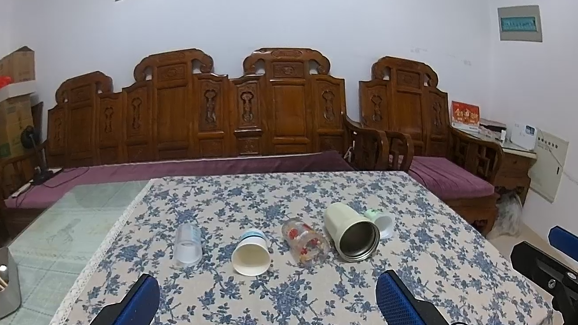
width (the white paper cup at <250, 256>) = 6 centimetres
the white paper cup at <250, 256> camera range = 48 centimetres
